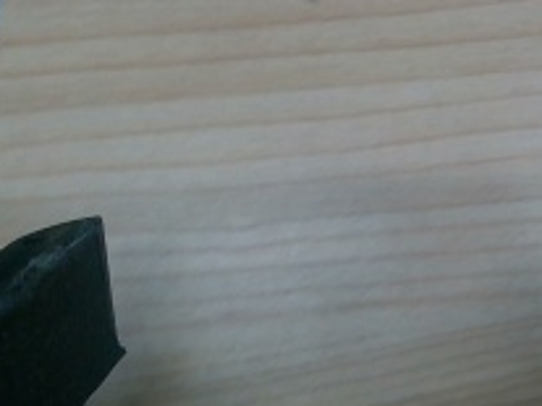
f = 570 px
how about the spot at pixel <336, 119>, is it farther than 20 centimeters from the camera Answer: No.
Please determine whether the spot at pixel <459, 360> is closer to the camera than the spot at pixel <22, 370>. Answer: No.
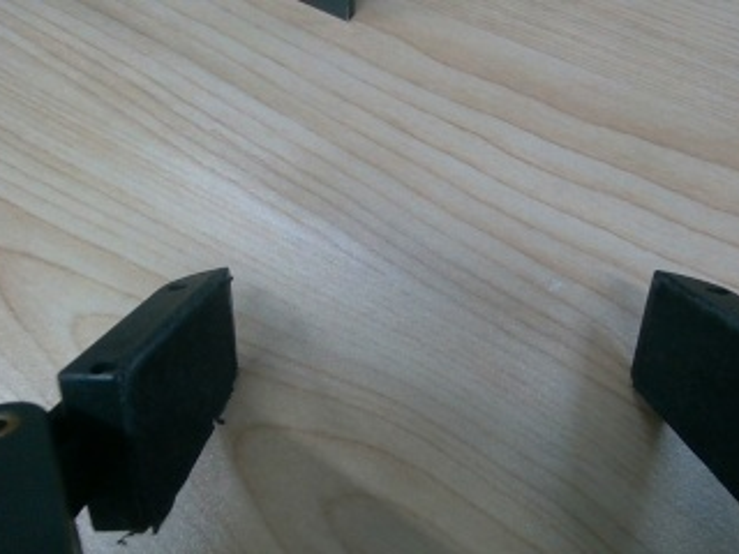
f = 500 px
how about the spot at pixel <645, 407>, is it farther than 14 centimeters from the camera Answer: No.
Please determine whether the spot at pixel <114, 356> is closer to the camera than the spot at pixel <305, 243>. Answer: Yes.
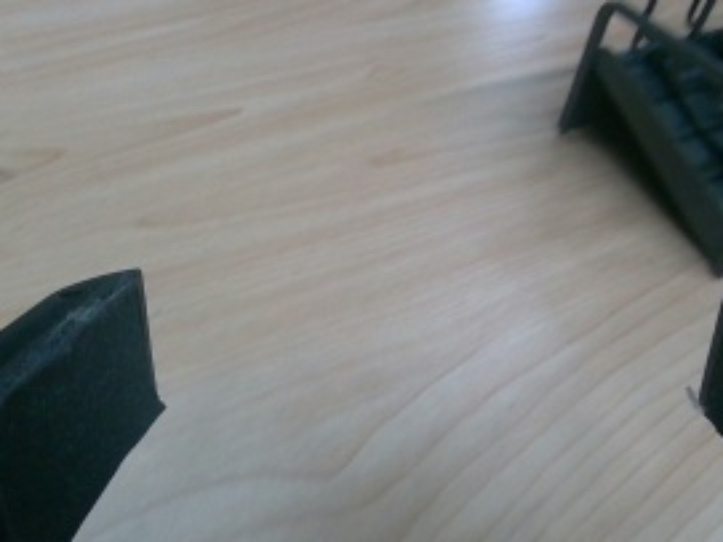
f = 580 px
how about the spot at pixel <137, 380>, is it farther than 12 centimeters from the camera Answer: No.
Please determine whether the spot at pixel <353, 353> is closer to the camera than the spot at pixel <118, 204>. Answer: Yes.
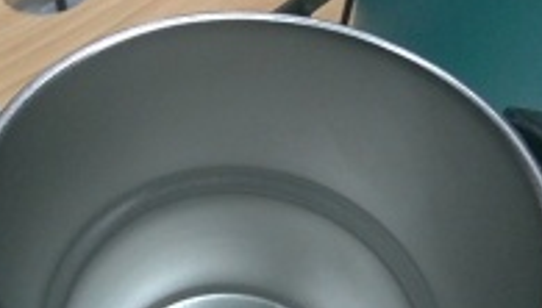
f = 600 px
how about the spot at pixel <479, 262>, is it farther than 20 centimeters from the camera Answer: No.
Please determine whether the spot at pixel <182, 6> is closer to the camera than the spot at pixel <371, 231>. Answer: No.
